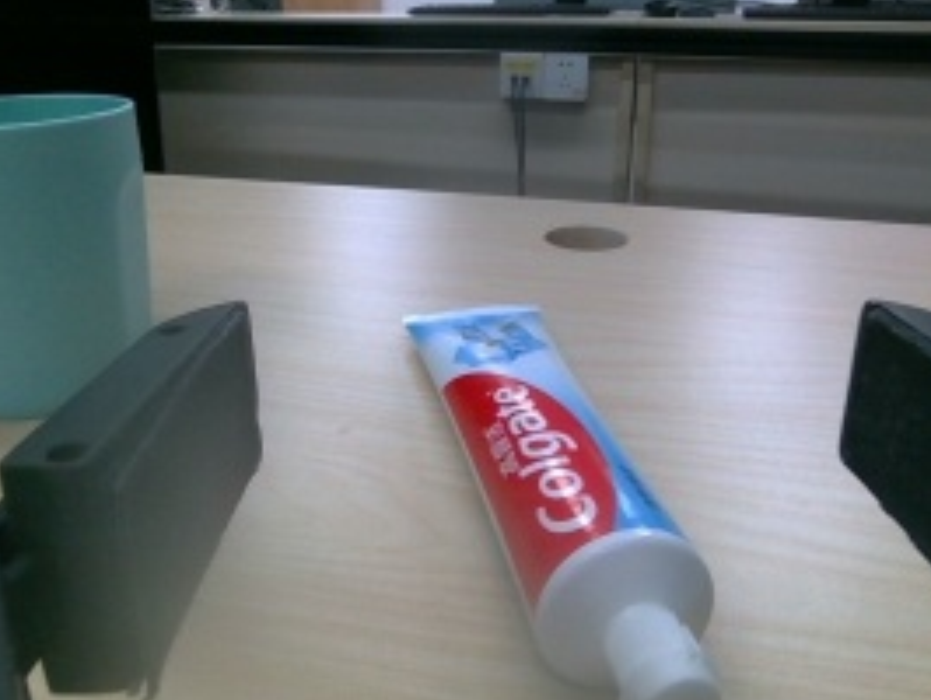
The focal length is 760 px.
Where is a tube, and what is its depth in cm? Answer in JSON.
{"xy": [603, 554], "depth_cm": 14.7}
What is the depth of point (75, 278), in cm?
25.0
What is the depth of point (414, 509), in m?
0.215
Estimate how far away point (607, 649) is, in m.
0.144
